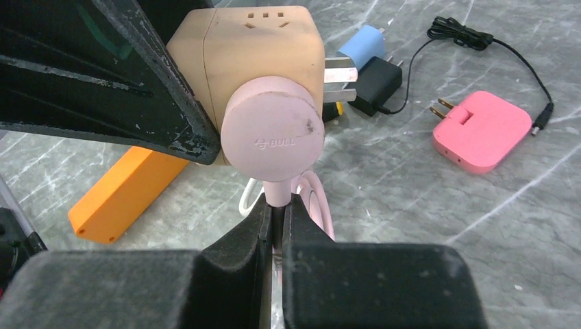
What's the z-distance of the round pink plug at <273, 137> from the camera? Give it in cm. Answer in a sentence. Answer: The estimated depth of the round pink plug at <273, 137> from the camera is 10.0 cm.
Say how much deeper the pink adapter at <482, 131> sits than the surface at <204, 65>. Give it in cm. Answer in a sentence. Answer: In this image, the pink adapter at <482, 131> is behind the surface at <204, 65> by roughly 14.2 cm.
Looking at this photo, what's the depth of the surface at <246, 250>? Give it in cm. Answer in a sentence. Answer: From where the picture was taken, the surface at <246, 250> is about 7.8 cm away.
Any idea how far the surface at <469, 210> is from the round pink plug at <273, 137>? Give it in cm. Answer in a sentence. Answer: The straight-line distance between the surface at <469, 210> and the round pink plug at <273, 137> is 20.8 cm.
Estimate how far the surface at <246, 250> lies from the pink adapter at <482, 131> in the physical scene. Give it in cm. Answer in a sentence. Answer: The pink adapter at <482, 131> and the surface at <246, 250> sit about 24.3 cm from each other.
